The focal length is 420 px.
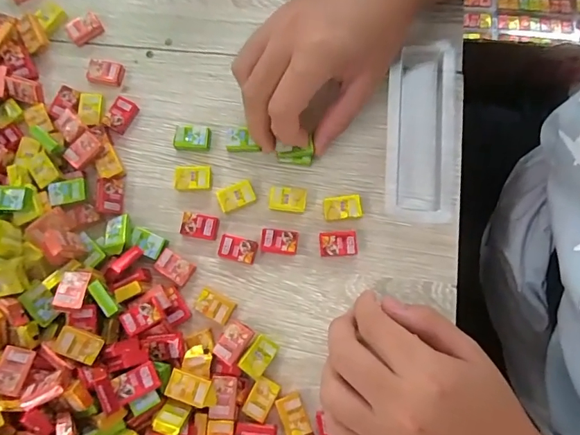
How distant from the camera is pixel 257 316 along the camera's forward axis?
0.29 meters

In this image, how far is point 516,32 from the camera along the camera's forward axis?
68.6 cm

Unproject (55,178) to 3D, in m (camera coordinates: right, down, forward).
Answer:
(-0.170, -0.028, 0.302)

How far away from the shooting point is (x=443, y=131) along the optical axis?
313 mm

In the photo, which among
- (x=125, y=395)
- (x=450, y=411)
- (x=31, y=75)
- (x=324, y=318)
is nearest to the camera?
(x=450, y=411)

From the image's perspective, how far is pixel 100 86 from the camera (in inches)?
12.99

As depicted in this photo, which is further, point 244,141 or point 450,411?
point 244,141

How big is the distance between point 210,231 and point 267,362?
0.323ft

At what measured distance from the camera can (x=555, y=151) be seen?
304 millimetres

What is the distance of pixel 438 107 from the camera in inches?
12.44

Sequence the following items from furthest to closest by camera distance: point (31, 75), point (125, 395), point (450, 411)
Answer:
point (31, 75) > point (125, 395) > point (450, 411)

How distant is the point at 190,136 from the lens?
1.024 ft

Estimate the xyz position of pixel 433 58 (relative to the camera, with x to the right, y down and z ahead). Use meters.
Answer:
(0.110, -0.122, 0.319)

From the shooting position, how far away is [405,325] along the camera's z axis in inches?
10.04

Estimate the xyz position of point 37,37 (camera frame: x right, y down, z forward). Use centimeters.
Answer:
(-19.9, -14.2, 32.8)

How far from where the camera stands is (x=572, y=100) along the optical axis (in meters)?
0.28

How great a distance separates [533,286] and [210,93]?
0.30 metres

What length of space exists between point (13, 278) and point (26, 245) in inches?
1.53

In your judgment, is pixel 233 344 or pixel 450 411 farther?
pixel 233 344

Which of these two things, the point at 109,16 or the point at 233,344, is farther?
the point at 109,16

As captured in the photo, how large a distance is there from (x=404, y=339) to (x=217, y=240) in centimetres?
14.6

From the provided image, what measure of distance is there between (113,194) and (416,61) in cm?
24.8

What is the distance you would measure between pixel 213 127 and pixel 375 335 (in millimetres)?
193
